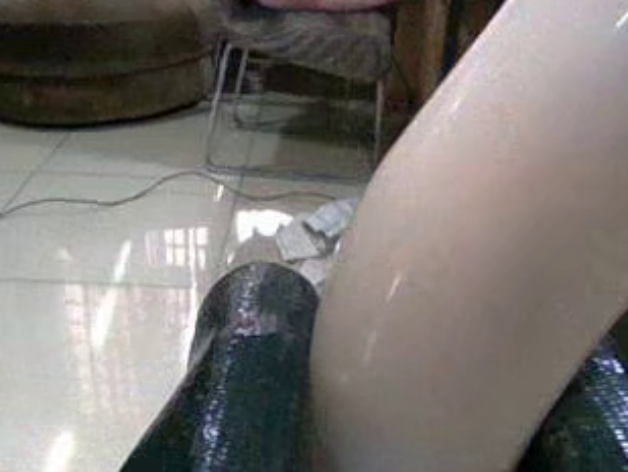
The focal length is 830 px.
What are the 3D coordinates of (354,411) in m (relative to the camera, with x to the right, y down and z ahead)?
(0.003, 0.015, 0.069)

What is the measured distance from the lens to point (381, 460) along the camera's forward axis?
0.225ft

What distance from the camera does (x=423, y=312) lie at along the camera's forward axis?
6.3 cm

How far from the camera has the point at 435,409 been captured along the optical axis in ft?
0.212

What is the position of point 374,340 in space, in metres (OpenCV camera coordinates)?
(0.005, 0.008, 0.066)

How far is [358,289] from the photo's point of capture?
6.8cm

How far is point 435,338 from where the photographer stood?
63 mm

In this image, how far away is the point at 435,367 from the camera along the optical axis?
2.50 inches

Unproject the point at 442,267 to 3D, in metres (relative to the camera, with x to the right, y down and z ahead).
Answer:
(0.010, 0.002, 0.062)

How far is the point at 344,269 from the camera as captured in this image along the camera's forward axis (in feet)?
0.234

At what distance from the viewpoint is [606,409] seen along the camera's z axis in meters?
0.068

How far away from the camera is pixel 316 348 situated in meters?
0.074
